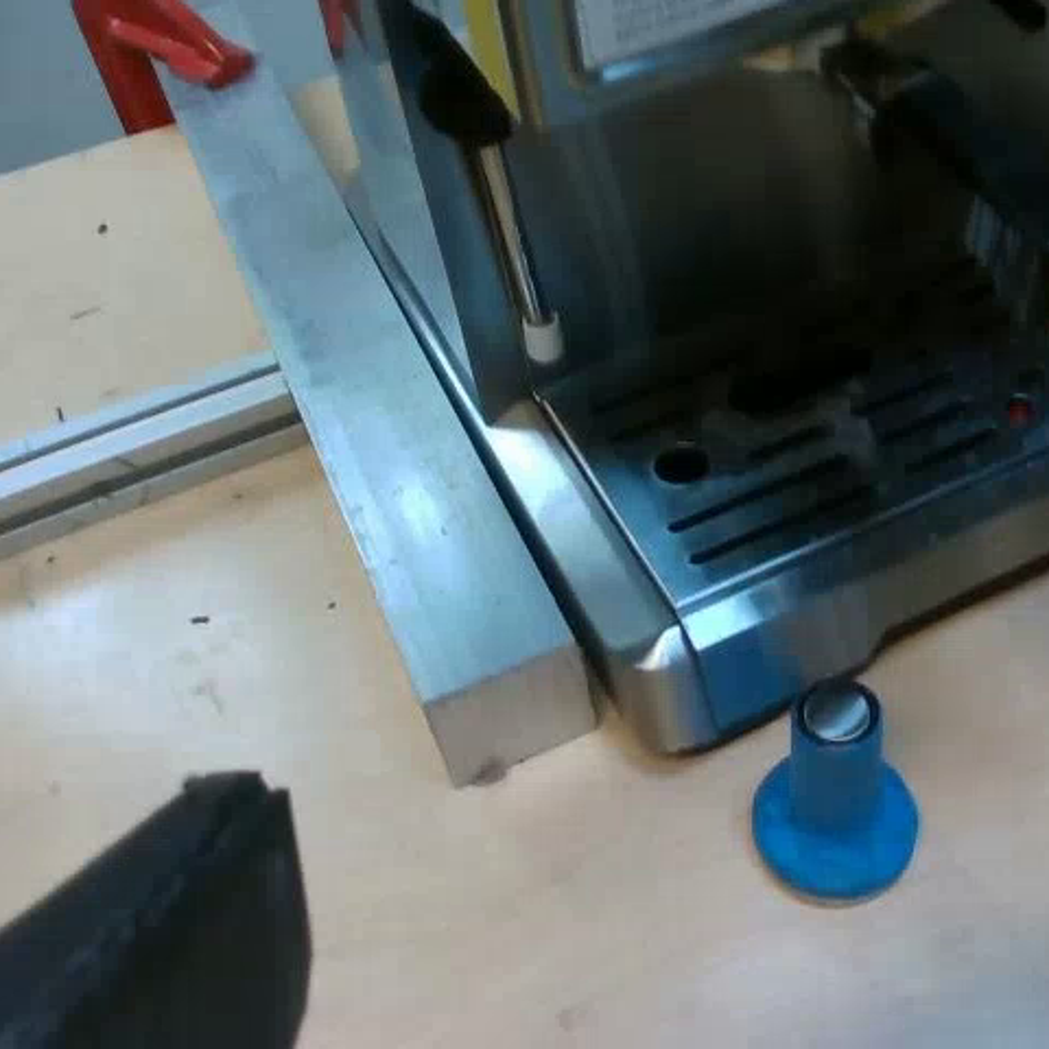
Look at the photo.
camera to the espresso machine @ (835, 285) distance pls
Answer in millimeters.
Approximately 496mm.

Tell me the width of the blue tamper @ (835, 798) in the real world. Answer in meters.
That'd be about 0.049m.

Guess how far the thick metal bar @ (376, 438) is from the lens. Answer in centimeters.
That's 47.5cm.

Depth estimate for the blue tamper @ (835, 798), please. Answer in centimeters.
It's 37.4cm away.

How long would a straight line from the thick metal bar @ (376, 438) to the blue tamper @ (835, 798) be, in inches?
About 8.4in, straight-line.

